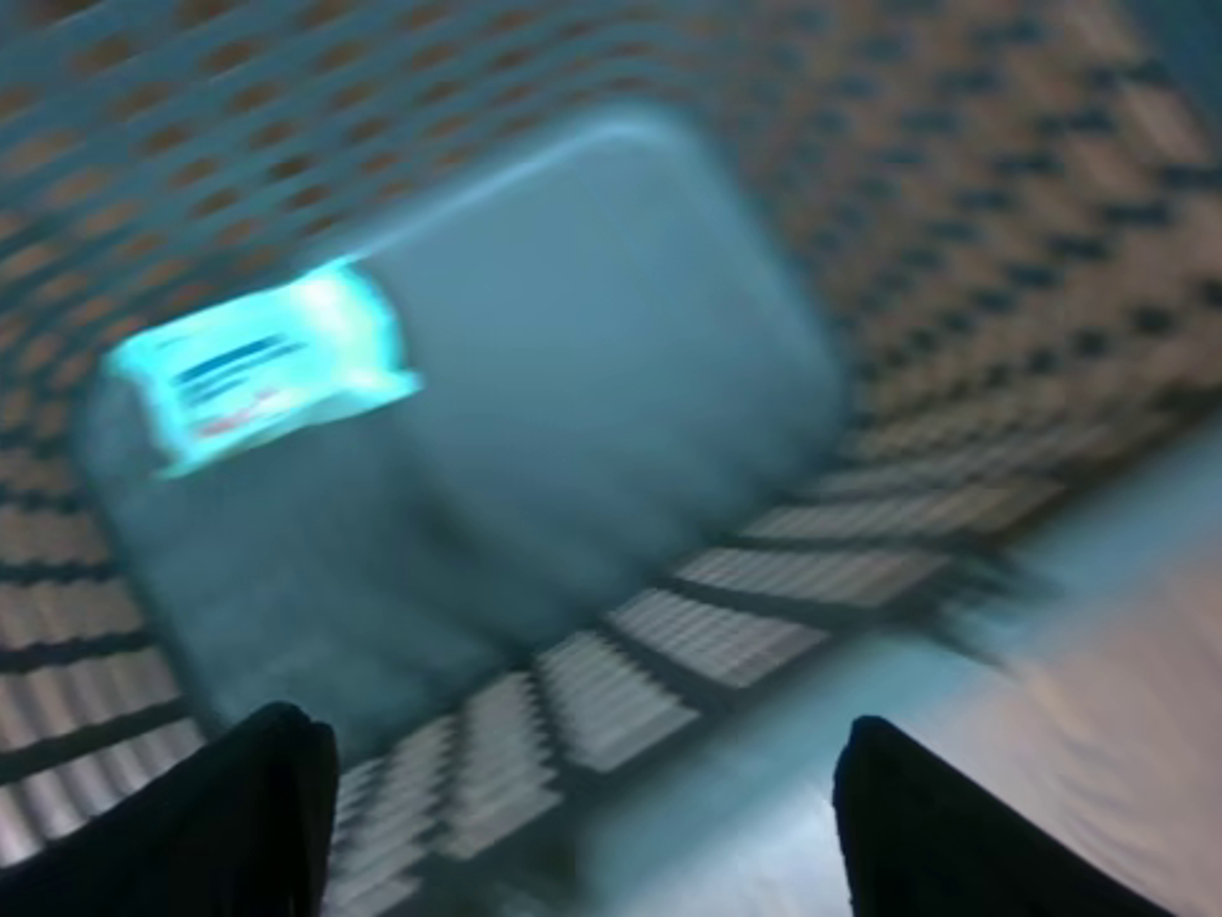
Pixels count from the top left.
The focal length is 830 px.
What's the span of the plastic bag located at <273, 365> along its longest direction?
12.4 centimetres
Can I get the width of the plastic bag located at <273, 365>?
6.8 centimetres
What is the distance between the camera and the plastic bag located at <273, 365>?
38.6 centimetres
